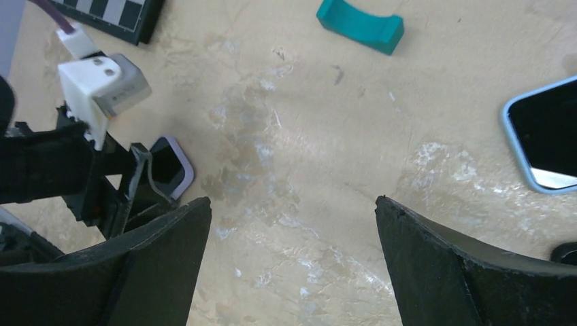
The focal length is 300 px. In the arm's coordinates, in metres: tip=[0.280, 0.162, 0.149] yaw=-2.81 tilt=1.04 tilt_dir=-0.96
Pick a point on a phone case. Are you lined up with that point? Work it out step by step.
Phone case: at (507, 125)
Where the gripper would land if lowered straight down: (353, 217)
Offset right in the image ≈ 0.122 m
Offset up in the image ≈ 0.068 m
Image right, in the arm's axes = (cos(yaw), sin(yaw)) = (cos(-2.81), sin(-2.81)) = (-0.946, -0.326)
Image up, in the arm's axes = (-sin(yaw), cos(yaw)) = (0.326, -0.946)
Move = offset right × image right + offset up × image up = 0.122 × (-0.946, -0.326) + 0.068 × (0.326, -0.946) = (-0.093, -0.104) m
New position = tip + move = (0.280, 0.162) + (-0.093, -0.104) = (0.187, 0.058) m
Distance to move = √((-0.093)² + (-0.104)²) = 0.140 m
Lined up (within 0.02 m)? 0.140 ≥ 0.02, so no
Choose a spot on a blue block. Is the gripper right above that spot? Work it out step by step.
Blue block: at (375, 30)
Where the gripper would land if lowered straight down: (353, 217)
Offset right in the image ≈ 0.032 m
Offset up in the image ≈ 0.160 m
Image right, in the arm's axes = (cos(yaw), sin(yaw)) = (cos(-2.81), sin(-2.81)) = (-0.946, -0.326)
Image up, in the arm's axes = (-sin(yaw), cos(yaw)) = (0.326, -0.946)
Move = offset right × image right + offset up × image up = 0.032 × (-0.946, -0.326) + 0.160 × (0.326, -0.946) = (0.022, -0.162) m
New position = tip + move = (0.280, 0.162) + (0.022, -0.162) = (0.302, 0.000) m
Distance to move = √(0.022² + (-0.162)²) = 0.163 m
Lined up (within 0.02 m)? 0.163 ≥ 0.02, so no
